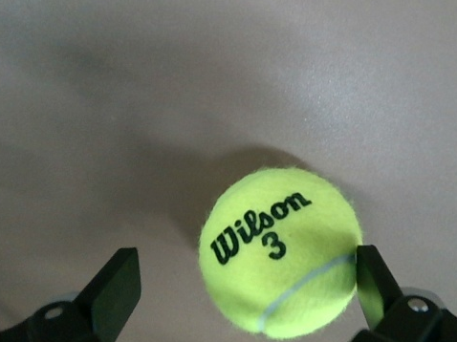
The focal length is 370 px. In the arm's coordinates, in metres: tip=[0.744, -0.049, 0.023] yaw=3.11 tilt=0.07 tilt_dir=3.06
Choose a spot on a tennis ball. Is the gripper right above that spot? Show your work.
Tennis ball: pixel (282, 234)
Going straight down, the gripper lands at: (248, 258)
Error right in the image ≈ 0.012 m
Error up in the image ≈ 0.023 m
Image right, in the arm's axes = (cos(yaw), sin(yaw)) = (cos(3.11), sin(3.11)) = (-1.000, 0.032)
Image up, in the arm's axes = (-sin(yaw), cos(yaw)) = (-0.032, -1.000)
Move = error right × image right + error up × image up = 0.012 × (-1.000, 0.032) + 0.023 × (-0.032, -1.000) = (-0.013, -0.023) m
Goal = tip + move = (0.744, -0.049) + (-0.013, -0.023) = (0.731, -0.072) m
Distance to move = √((-0.013)² + (-0.023)²) = 0.026 m
Lined up (within 0.02 m)? 0.026 ≥ 0.02, so no
